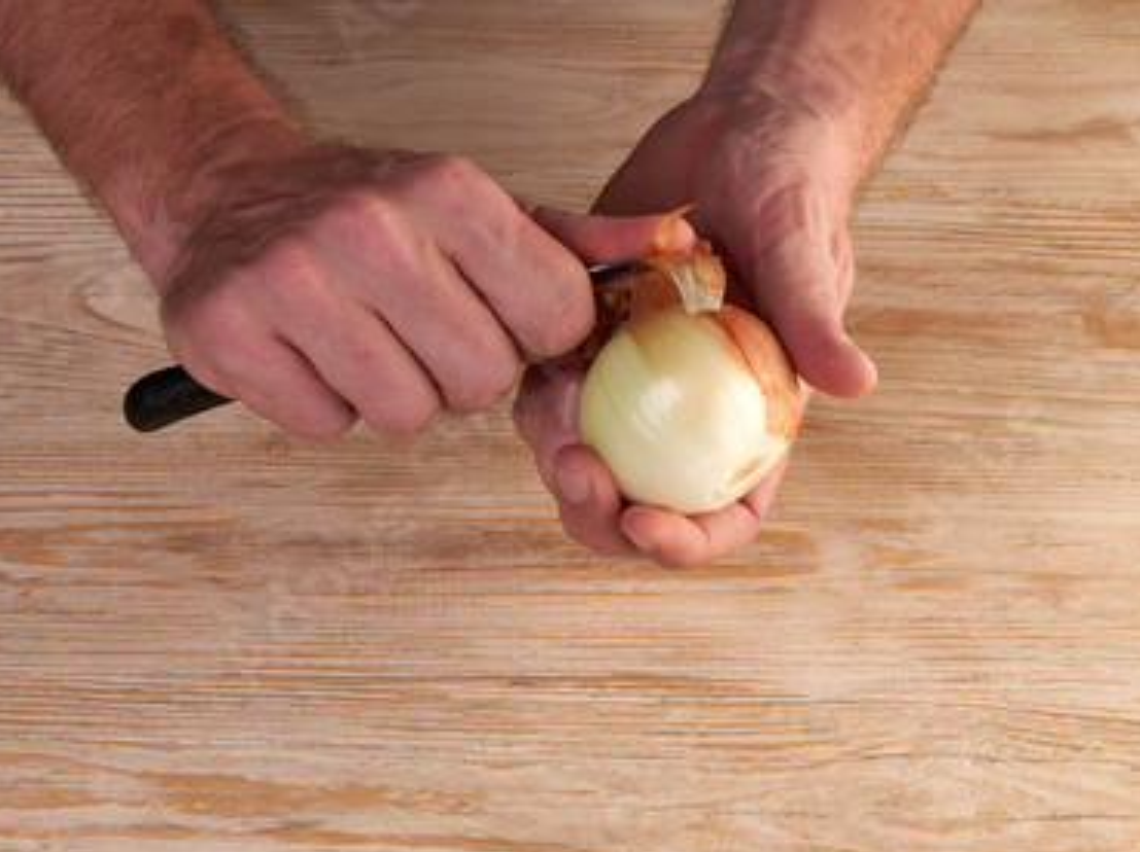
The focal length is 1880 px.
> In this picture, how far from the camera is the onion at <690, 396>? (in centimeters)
55.9
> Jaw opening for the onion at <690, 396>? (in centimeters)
7.6
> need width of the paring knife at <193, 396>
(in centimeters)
1.8
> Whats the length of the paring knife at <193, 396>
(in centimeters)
18.0
